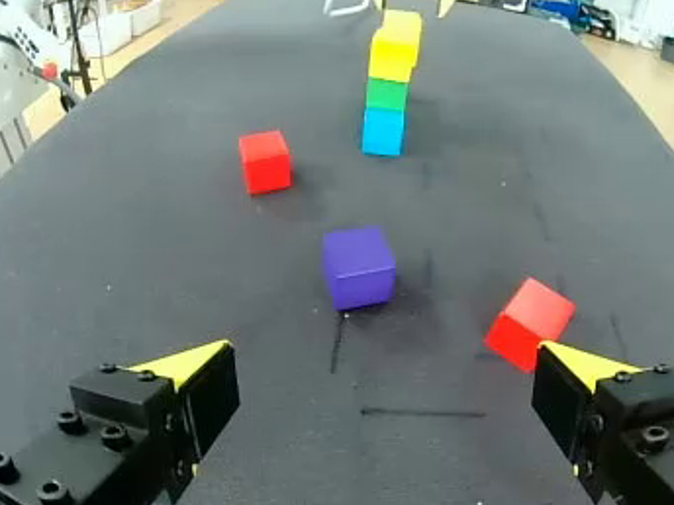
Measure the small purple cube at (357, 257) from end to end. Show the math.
Actual size ≈ 3.9 cm
Opposite edges: (353, 230), (366, 305)
Size in pixels = sqrt((366 - 353)^2 + (305 - 230)^2) = 76 px
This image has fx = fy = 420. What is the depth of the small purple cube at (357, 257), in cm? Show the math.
Distance = focal length * actual size / size in pixels = 420 * 3.9 / 76 = 21.6 cm
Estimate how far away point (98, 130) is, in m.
0.313
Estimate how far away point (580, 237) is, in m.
0.271
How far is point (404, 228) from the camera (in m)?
0.261
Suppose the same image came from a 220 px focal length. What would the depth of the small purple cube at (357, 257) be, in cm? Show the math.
Distance = focal length * actual size / size in pixels = 220 * 3.9 / 76 = 11.3 cm
